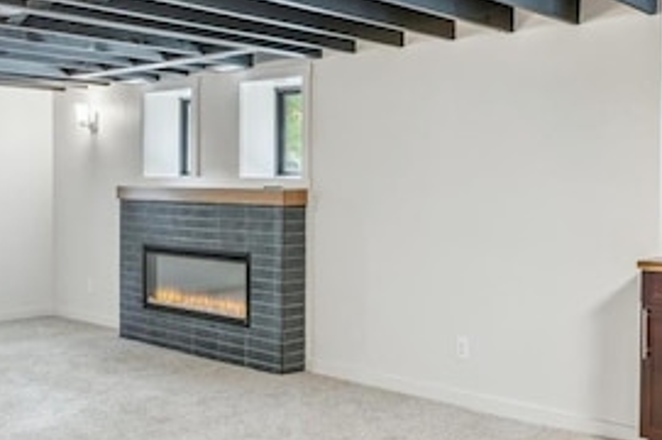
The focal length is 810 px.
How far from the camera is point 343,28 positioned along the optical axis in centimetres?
466

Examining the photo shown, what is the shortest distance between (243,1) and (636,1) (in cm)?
191

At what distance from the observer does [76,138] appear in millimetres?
7690

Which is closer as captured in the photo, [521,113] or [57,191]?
[521,113]

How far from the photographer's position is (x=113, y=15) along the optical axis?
4416 mm

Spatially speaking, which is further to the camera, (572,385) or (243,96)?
(243,96)

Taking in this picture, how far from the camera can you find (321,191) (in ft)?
17.6

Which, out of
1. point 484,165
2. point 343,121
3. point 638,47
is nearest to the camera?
point 638,47

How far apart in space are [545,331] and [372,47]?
2.04 m

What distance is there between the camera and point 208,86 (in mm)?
6313

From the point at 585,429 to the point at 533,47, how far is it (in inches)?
77.8

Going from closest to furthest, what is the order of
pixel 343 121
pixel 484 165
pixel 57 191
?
pixel 484 165
pixel 343 121
pixel 57 191

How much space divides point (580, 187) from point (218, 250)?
284cm

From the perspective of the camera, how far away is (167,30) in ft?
15.5

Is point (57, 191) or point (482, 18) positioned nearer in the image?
point (482, 18)

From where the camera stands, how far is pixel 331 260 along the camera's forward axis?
533 centimetres

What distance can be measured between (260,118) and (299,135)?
1.09 feet

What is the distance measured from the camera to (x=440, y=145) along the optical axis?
4611 mm

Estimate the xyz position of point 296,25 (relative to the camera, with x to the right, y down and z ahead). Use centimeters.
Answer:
(-17, -105, 437)

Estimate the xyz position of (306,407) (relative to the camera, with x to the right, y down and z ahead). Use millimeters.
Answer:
(-117, 1040, 4620)

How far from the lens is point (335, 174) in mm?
5262

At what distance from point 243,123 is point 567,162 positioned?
280 centimetres

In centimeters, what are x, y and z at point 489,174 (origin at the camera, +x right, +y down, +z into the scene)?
(88, -25, 435)
